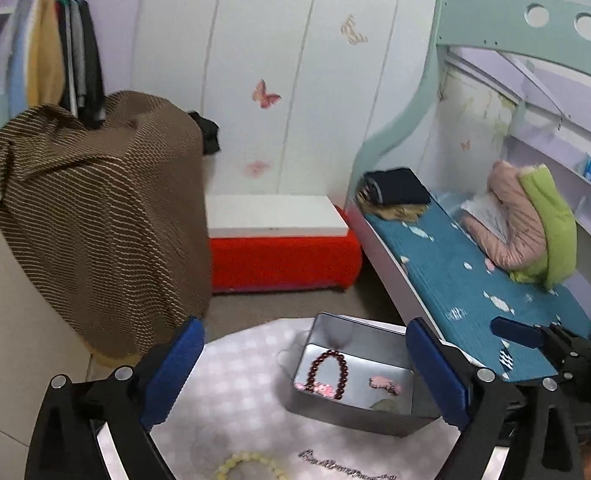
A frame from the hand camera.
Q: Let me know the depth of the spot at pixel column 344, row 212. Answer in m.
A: That's 1.411 meters.
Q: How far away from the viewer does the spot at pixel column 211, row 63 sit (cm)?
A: I'd say 88.2 centimeters.
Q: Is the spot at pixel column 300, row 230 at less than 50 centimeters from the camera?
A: Nope.
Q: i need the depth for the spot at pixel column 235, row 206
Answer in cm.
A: Looks like 117.0 centimeters.
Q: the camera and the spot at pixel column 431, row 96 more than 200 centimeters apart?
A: Nope.
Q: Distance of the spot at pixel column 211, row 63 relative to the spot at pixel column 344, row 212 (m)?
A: Estimated: 1.009 meters.
